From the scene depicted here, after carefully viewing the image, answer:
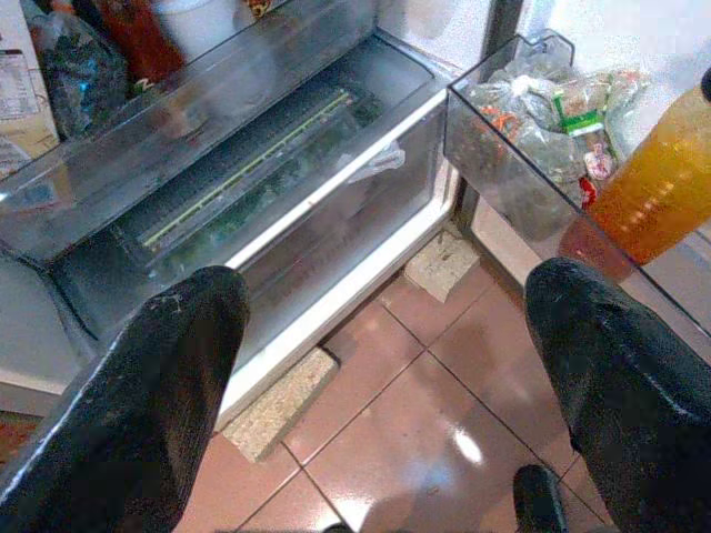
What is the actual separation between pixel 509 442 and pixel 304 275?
1.376 ft

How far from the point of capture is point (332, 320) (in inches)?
27.56

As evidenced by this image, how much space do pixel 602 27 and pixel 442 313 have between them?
52.5cm

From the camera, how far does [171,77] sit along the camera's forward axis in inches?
15.60

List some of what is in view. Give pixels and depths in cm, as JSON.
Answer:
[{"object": "tiled floor", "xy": [422, 411], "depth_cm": 73.6}]

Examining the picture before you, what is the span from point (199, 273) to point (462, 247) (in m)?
0.712

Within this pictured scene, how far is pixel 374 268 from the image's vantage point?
2.325 feet

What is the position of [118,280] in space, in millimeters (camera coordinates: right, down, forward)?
(-232, 14, 442)

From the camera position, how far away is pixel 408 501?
2.267 ft

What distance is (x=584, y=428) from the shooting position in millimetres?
78

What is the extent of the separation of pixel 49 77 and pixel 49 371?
222mm

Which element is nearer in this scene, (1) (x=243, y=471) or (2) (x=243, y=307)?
(2) (x=243, y=307)

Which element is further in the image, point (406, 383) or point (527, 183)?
point (406, 383)

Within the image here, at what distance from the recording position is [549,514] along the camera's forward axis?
63.2cm

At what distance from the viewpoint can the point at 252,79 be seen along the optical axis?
459mm

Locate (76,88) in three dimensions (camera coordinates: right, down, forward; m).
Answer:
(-0.216, -0.137, 0.349)

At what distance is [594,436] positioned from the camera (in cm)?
7.5

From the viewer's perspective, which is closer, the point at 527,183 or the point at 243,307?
the point at 243,307
